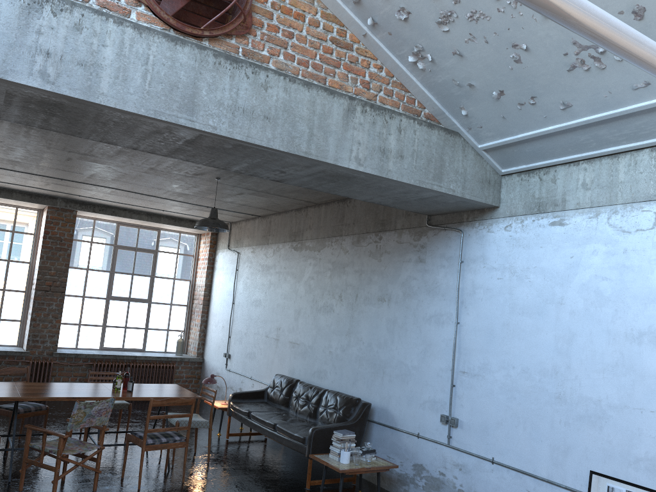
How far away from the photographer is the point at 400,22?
196 inches

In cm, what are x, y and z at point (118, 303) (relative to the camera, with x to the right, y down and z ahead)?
(-470, 128, 1272)

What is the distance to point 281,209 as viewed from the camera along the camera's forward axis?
10.4 meters

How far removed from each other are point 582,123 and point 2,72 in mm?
4520

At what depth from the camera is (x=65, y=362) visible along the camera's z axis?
37.4ft

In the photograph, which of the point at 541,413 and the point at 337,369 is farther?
the point at 337,369

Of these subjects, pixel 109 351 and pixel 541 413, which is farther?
pixel 109 351

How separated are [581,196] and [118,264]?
10304mm

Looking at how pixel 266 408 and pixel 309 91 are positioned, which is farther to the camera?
pixel 266 408

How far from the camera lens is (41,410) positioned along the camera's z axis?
24.9ft

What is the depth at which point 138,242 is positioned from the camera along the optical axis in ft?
42.7

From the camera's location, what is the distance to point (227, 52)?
465 cm

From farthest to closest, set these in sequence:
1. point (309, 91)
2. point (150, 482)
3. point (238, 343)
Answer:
point (238, 343) > point (150, 482) > point (309, 91)

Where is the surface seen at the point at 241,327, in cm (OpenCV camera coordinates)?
(-174, 162, 1139)

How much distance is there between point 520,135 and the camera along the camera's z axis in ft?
18.0

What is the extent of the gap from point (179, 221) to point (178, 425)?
623 cm

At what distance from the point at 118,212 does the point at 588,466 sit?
10.1 m

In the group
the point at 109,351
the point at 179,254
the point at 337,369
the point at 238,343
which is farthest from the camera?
the point at 179,254

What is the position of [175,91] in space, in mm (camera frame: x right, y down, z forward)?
(-1150, -1164, 4293)

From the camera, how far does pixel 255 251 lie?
446 inches

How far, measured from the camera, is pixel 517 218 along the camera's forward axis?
594cm

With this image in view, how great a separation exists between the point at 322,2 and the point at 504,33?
167 centimetres

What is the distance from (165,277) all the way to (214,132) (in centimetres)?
946
